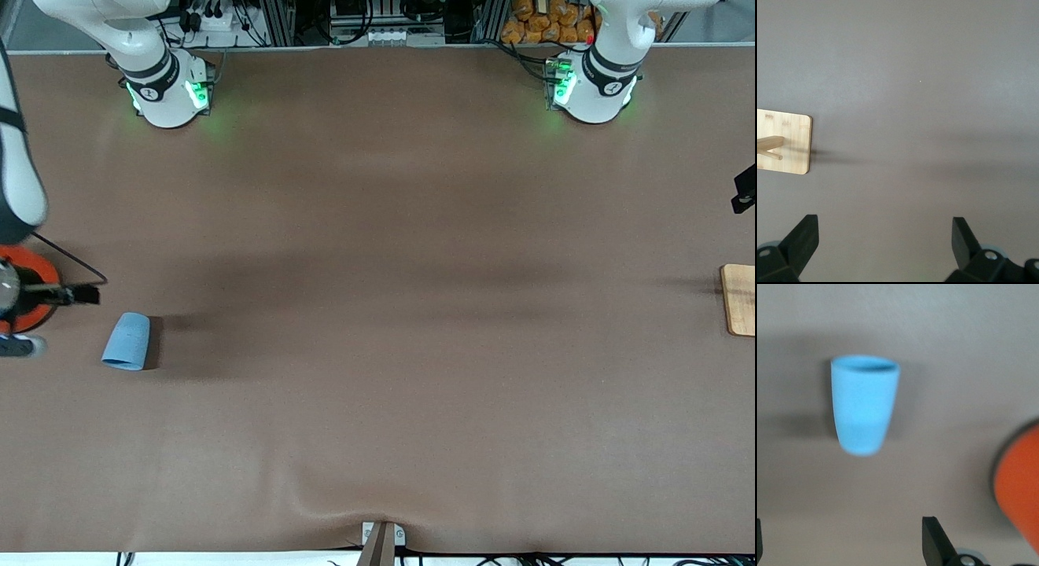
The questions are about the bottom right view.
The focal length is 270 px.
How far laterally do the gripper fingers have to travel to be aligned with the cup @ (864, 403)? Report lengths in centimeters. Count right as positive. 1.7
How far should the end effector advance along its axis to be level with the cup @ (864, 403)? Report lengths in centimeters. 13.9
Find how much the cup @ (864, 403) is above or below the end effector axis, per the wrist camera. Report lengths in centimeters. Positive means up. 6.5
